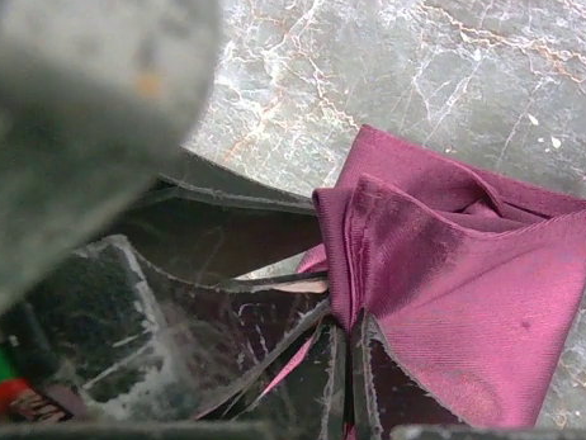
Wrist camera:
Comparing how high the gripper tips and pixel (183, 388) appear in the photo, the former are higher.
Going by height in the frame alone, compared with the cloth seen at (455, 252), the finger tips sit lower.
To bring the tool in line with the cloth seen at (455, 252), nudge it right.
